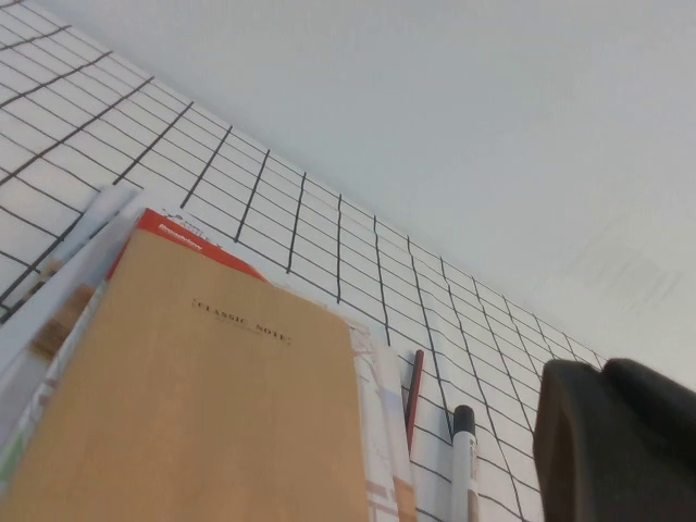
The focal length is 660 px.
Operator: In terms of distance to the camera, which is greater: pixel x=497, y=390 or the brown notebook at x=207, y=413? Answer in a sentence.
Robot: Pixel x=497, y=390 is further away.
Operator: What distance is pixel x=464, y=88 from the camera at? Round it. Tell me briefly.
Robot: Somewhere near 0.70 m.
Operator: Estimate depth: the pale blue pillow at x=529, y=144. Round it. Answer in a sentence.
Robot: I can't tell, because I don't see any pale blue pillow.
